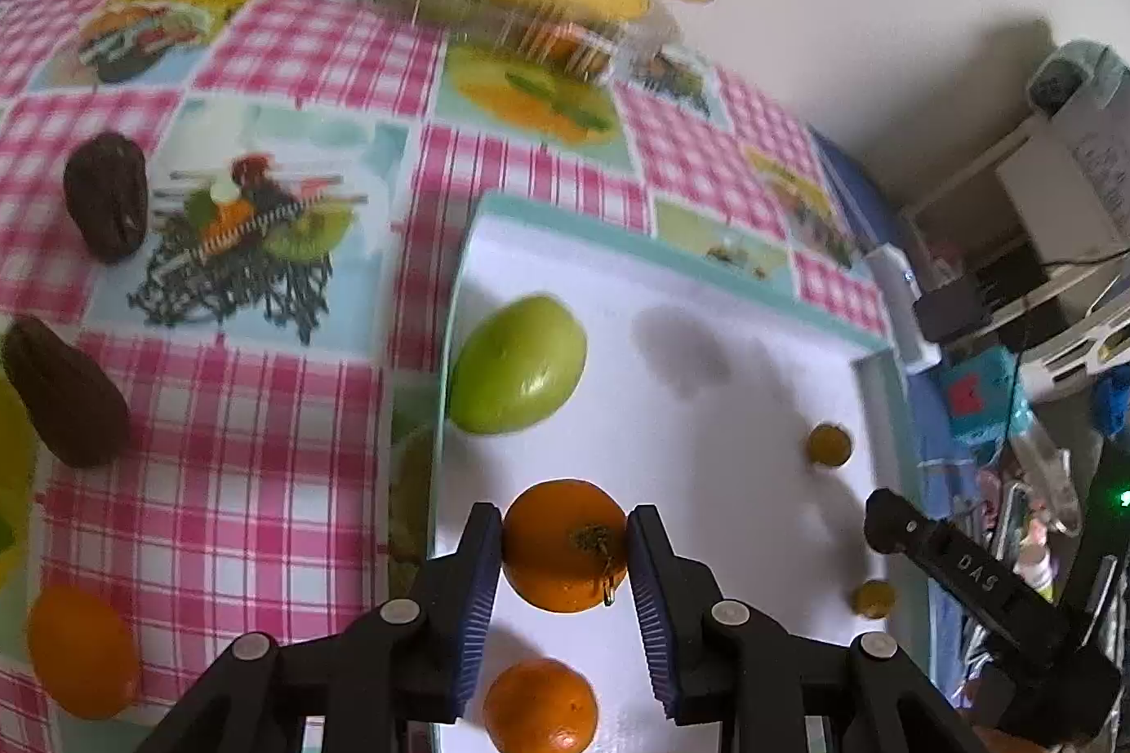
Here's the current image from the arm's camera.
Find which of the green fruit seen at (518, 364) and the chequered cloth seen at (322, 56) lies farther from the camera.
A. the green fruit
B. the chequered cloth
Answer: B
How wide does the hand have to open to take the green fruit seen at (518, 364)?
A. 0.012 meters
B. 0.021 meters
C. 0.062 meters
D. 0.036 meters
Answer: D
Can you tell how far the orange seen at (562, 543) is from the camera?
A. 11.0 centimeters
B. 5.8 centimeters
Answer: A
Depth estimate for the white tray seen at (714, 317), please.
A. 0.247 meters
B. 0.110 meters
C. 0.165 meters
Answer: A
